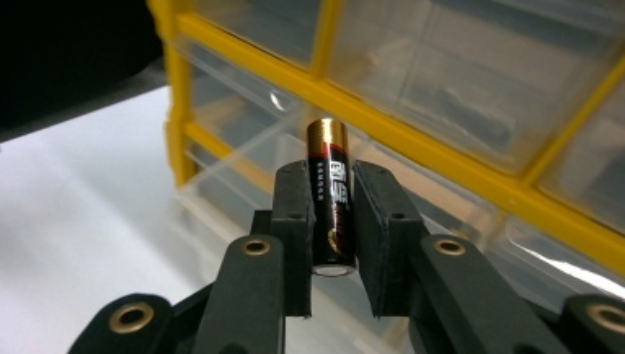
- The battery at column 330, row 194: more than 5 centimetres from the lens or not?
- yes
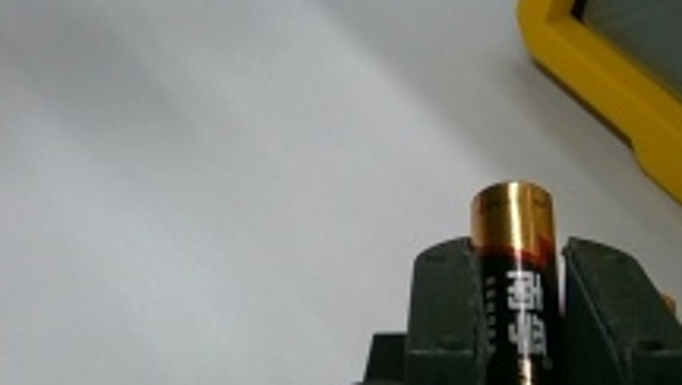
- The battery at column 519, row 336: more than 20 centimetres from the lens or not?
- no
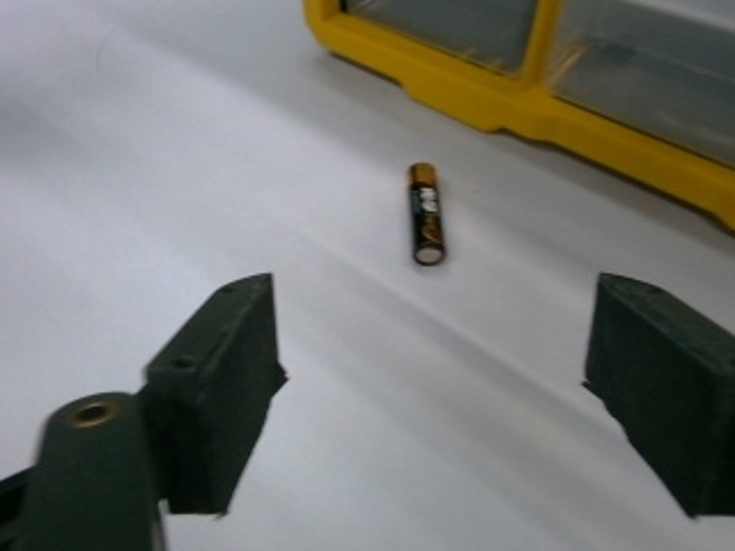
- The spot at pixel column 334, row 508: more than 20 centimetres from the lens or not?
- no
